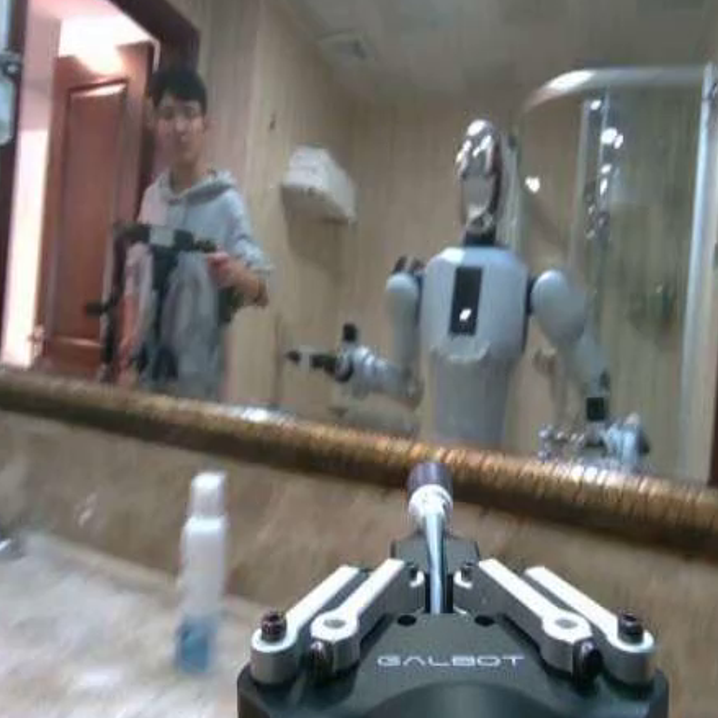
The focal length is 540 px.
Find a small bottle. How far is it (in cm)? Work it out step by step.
Pixel: (201, 550)
Endpoints: (181, 572), (223, 574)
Span in the image = √((223 - 181)² + (574 - 572)²) = 42 px
True span ≈ 3.7 cm
Distance = focal length · true span / span in the image = 540 · 3.7 / 42 = 47.6 cm
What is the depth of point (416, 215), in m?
3.135
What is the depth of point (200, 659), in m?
0.492
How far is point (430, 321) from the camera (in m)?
1.416
